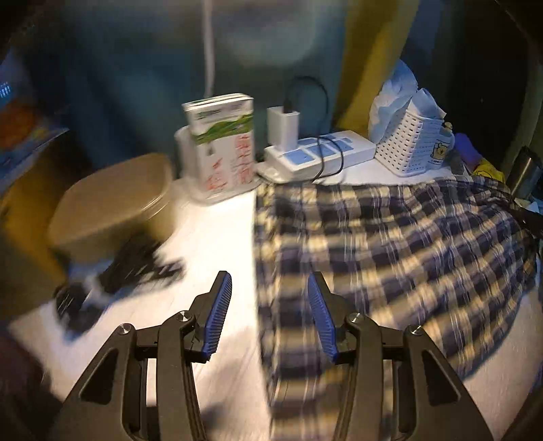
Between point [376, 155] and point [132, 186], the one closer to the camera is point [132, 186].
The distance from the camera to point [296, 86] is 22.1 centimetres.
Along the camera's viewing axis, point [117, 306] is 14.7 centimetres out.
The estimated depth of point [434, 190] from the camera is 22.3 centimetres.
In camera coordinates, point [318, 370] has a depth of 11.9 centimetres.
